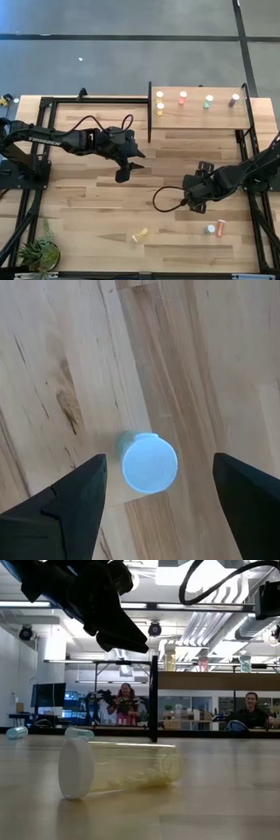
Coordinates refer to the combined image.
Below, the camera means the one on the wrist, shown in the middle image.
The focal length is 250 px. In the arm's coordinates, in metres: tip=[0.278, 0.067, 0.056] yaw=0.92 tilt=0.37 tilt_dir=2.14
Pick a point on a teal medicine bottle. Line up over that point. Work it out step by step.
Teal medicine bottle: pixel (150, 464)
Spot straight below the gripper: (161, 460)
Gap right in the image: about -0.005 m
Gap up in the image: about -0.002 m
Image right, in the arm's axes = (cos(yaw), sin(yaw)) = (cos(0.92), sin(0.92)) = (0.606, 0.796)
Image up, in the arm's axes = (-sin(yaw), cos(yaw)) = (-0.796, 0.606)
Move = gap right * image right + gap up * image up = -0.005 * (0.606, 0.796) + (-0.002) * (-0.796, 0.606) = (-0.001, -0.005) m
Goal = tip + move = (0.278, 0.067) + (-0.001, -0.005) = (0.277, 0.062) m
Length of the move = sqrt((-0.001)^2 + (-0.005)^2) = 0.005 m
Lined up to begin with (within 0.02 m)? 0.005 < 0.02, so yes
